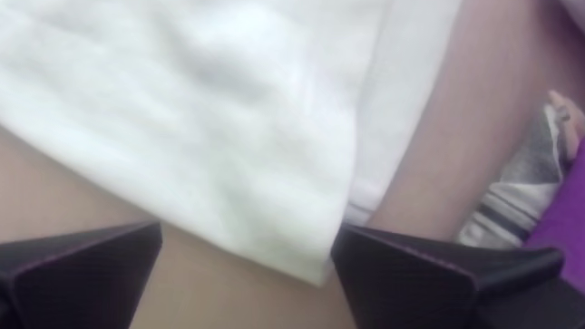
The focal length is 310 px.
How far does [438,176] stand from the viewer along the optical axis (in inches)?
4.46

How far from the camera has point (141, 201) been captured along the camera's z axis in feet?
0.410

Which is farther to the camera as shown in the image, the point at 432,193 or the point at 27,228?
the point at 27,228

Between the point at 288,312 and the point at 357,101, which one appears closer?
the point at 357,101

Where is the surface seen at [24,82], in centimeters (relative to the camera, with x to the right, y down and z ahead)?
(-14.1, -4.3, 11.5)

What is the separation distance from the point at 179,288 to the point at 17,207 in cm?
12.2

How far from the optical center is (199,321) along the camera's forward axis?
0.139 meters

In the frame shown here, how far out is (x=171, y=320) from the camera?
5.54 inches

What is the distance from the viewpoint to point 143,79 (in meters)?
0.113

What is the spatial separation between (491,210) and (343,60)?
77mm

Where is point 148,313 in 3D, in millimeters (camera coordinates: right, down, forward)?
(-75, 82, 142)

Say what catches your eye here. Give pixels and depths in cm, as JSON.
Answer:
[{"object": "t-shirt", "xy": [174, 107], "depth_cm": 11.5}]

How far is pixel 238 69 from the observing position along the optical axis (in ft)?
0.361

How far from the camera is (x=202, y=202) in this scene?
121mm

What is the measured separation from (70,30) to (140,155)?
73 mm

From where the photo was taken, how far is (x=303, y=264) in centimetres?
12.4

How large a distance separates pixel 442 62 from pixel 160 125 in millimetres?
113
